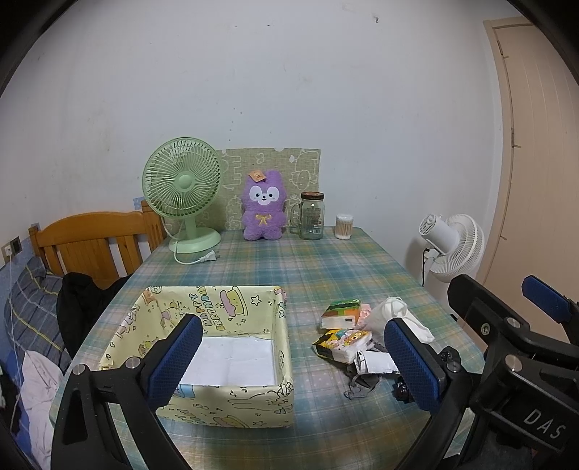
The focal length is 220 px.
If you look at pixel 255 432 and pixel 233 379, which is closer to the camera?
pixel 255 432

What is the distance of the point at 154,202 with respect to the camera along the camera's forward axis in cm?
47.1

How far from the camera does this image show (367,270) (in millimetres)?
517

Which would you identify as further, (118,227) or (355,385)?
(118,227)

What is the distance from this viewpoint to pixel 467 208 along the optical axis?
2.792ft

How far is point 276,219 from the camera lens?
0.668m

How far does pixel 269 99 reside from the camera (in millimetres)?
590

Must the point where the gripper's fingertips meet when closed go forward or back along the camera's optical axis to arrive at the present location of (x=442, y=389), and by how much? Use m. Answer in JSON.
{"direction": "back", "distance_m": 0.077}

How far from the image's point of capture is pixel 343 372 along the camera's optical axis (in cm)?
26.7

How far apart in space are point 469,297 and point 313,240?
609mm

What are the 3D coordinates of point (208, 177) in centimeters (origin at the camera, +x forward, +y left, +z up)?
(52.3, 21.5, 19.6)

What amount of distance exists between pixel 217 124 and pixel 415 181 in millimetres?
769

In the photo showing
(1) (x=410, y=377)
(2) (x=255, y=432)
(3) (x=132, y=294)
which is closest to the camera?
(1) (x=410, y=377)

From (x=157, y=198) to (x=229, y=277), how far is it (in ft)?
0.894

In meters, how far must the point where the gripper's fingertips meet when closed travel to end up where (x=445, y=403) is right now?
0.099

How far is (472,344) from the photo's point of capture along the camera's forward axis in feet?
0.895

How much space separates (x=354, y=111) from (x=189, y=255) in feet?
2.323

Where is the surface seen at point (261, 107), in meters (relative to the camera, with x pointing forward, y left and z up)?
(0.600, 0.097, 0.468)

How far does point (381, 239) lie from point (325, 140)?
450mm

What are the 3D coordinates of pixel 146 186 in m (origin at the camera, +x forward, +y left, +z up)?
(0.442, 0.354, 0.164)

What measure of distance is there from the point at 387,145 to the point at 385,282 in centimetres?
53.5

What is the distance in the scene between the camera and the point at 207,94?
0.549m

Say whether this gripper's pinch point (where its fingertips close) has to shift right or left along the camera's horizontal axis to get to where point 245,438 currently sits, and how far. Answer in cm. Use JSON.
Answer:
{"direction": "left", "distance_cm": 5.0}

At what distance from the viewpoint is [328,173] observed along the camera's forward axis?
725 millimetres

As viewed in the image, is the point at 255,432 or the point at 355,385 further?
the point at 355,385

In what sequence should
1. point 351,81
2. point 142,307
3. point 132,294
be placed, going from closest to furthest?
point 142,307 < point 132,294 < point 351,81

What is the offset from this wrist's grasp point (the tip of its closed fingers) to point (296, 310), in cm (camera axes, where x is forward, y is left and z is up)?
(25.8, -0.8, -6.8)
